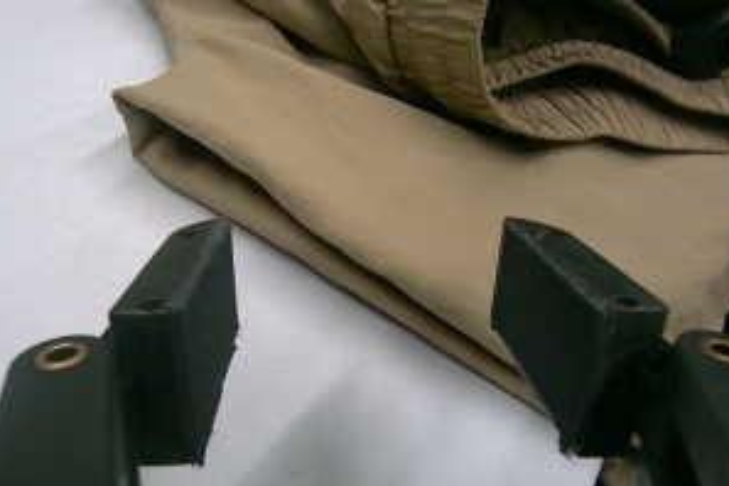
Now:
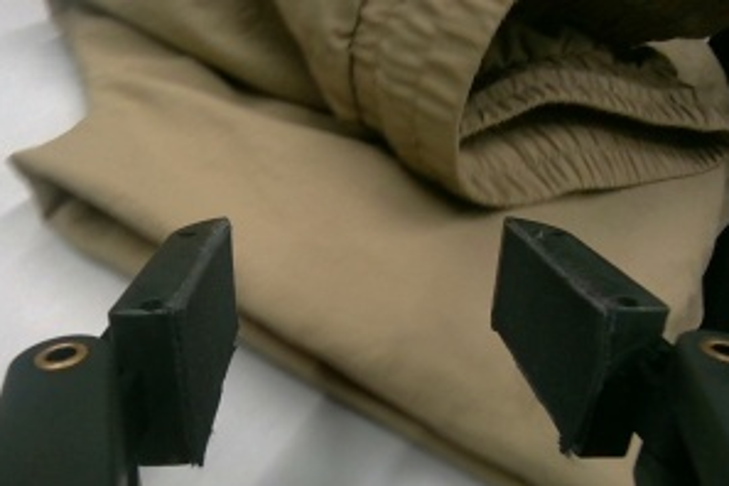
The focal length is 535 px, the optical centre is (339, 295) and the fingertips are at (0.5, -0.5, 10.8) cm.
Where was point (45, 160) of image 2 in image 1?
[145, 95]
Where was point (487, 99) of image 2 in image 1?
[526, 60]
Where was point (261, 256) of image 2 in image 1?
[334, 192]
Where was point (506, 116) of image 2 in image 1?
[544, 71]
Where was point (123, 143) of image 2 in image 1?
[211, 89]
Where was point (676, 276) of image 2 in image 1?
[714, 243]
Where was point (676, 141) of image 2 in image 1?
[706, 122]
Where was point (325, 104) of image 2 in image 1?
[370, 65]
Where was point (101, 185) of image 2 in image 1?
[197, 118]
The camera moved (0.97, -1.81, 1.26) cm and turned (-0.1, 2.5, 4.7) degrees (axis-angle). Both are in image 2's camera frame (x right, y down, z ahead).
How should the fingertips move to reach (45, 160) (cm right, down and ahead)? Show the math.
In image 1: (145, 95)
Lens distortion: small
Corrected for the turn = (145, 95) rotated by (0.1, -2.5, -4.7) degrees = (102, 108)
Parallax in x = 102 - 45 = 57 px
Pixels from centre = 102 - 339 = -237 px
Depth = (focal length * move right - pixels from centre * move ahead) / parallax = (535 * 0.97 - (-237) * 1.26) / 57 = (518.95 - (-298.62)) / 57 = 817.57 / 57 = 14.3 cm
Right of the camera = (x - centre x) * depth / focal length = (45 - 339) * 14.3 / 535 = -7.9 cm
Down from the camera = (y - centre y) * depth / focal length = (160 - 295) * 14.3 / 535 = -3.6 cm
From the fingertips = (right, down, depth) - fingertips = (-7.9, -3.6, 14.3) - (0.5, -0.5, 10.8) = (-8.4, -3.1, 3.5) cm
Between the fingers? no
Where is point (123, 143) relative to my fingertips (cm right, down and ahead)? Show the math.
In image 1: (211, 89)
Lens distortion: small
Corrected for the turn = (211, 89) rotated by (0.1, -2.5, -4.7) degrees = (169, 98)
Parallax in x = 169 - 123 = 46 px
Pixels from centre = 169 - 339 = -170 px
Depth = (focal length * move right - pixels from centre * move ahead) / parallax = (535 * 0.97 - (-170) * 1.26) / 46 = (518.95 - (-214.2)) / 46 = 733.15 / 46 = 15.9 cm
Right of the camera = (x - centre x) * depth / focal length = (123 - 339) * 15.9 / 535 = -6.4 cm
Down from the camera = (y - centre y) * depth / focal length = (143 - 295) * 15.9 / 535 = -4.5 cm
From the fingertips = (right, down, depth) - fingertips = (-6.4, -4.5, 15.9) - (0.5, -0.5, 10.8) = (-6.9, -4.0, 5.1) cm
Between the fingers? no
